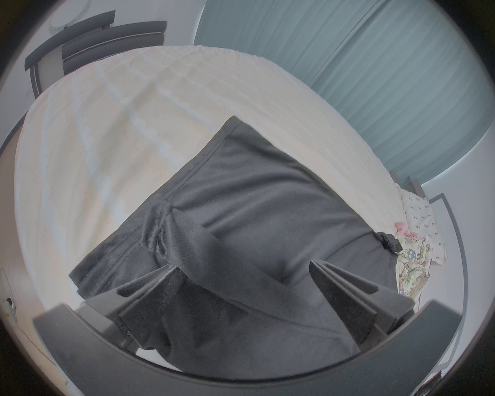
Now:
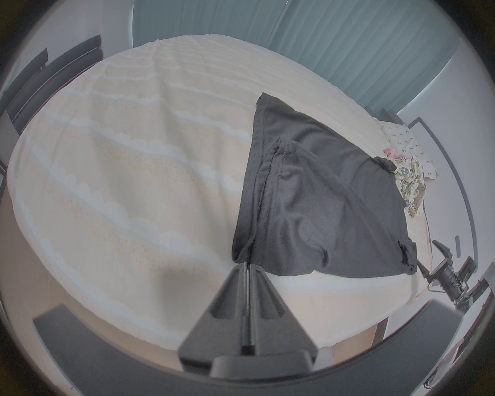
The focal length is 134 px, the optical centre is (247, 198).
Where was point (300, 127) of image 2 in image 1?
[272, 169]
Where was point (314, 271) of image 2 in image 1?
[154, 350]
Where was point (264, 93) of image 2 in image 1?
[233, 117]
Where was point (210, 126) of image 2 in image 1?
[149, 142]
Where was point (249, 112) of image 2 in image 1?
[210, 136]
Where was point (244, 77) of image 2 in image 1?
[246, 100]
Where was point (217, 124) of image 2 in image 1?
[159, 141]
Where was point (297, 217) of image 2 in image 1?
hidden
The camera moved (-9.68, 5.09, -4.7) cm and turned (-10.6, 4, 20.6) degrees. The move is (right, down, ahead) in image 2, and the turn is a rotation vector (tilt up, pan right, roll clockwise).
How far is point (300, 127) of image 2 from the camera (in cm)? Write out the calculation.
Match in image 1: (272, 169)
Lens distortion: too large to triangulate
Depth: about 21.5 cm
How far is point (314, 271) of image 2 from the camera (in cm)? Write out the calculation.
Match in image 1: (154, 350)
Lens distortion: too large to triangulate
Depth: about 11.5 cm
